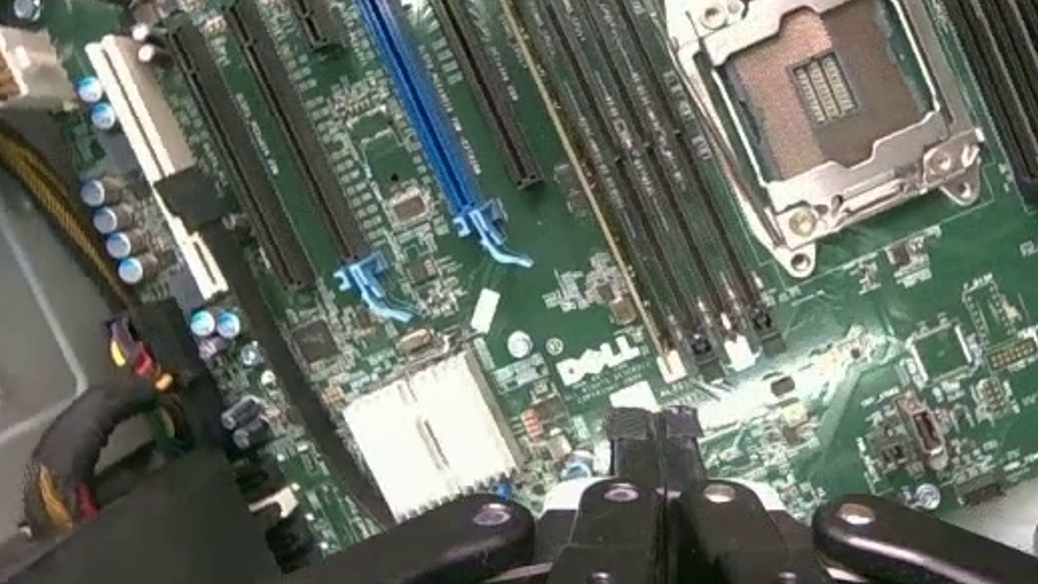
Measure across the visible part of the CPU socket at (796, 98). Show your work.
Physical span ≈ 7.7 cm
Edge pixels: (709, 137), (937, 36)
Span in pixels = sqrt((937 - 709)^2 + (137 - 36)^2) = 249 px
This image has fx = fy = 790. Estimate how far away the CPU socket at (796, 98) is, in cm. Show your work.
Distance = focal length * physical span / span in pixels = 790 * 7.7 / 249 = 24.4 cm
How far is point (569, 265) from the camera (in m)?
0.254
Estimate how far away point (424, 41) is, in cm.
25.0
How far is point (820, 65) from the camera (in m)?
0.245
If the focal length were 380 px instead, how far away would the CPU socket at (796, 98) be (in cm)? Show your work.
Distance = focal length * physical span / span in pixels = 380 * 7.7 / 249 = 11.8 cm
